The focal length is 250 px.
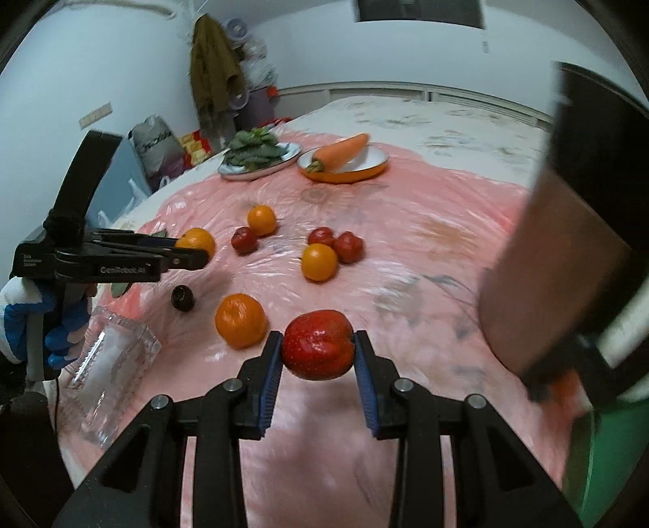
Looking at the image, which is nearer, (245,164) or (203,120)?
(245,164)

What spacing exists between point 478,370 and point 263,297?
21.1cm

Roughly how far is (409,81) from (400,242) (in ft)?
5.901

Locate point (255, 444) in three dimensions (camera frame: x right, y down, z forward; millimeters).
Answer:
(-43, 118, 139)

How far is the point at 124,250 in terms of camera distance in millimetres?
137

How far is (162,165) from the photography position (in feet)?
4.132

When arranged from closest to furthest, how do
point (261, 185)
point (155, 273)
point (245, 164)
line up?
point (155, 273), point (261, 185), point (245, 164)

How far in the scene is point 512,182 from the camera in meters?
0.355

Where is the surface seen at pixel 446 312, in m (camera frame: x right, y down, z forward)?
(0.119, 0.036, 0.206)

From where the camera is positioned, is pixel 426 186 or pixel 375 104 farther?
pixel 375 104

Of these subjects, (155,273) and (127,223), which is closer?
(155,273)

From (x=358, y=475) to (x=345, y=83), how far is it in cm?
217.4

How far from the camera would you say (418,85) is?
131.6 centimetres

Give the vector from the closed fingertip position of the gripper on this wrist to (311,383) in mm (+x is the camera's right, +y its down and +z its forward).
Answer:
(-6, 46, 44)

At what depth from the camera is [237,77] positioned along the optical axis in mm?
1294

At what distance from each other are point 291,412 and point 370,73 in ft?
6.766

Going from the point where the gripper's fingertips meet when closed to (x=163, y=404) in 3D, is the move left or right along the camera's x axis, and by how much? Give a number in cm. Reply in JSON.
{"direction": "left", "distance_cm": 5.3}

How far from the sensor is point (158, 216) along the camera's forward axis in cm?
40.1

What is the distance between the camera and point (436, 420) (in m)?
0.059

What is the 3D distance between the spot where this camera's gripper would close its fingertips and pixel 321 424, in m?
0.071

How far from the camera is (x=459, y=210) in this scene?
297mm

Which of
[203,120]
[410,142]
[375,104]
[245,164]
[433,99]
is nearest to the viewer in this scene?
[245,164]

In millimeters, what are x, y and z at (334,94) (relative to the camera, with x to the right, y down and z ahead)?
(136, -1460, 1666)

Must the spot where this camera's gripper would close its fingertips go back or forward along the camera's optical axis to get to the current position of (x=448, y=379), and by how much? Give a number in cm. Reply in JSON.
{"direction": "forward", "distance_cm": 3.2}

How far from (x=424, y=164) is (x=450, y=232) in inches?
8.22

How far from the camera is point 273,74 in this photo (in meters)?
1.673

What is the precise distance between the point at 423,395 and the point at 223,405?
0.065 meters
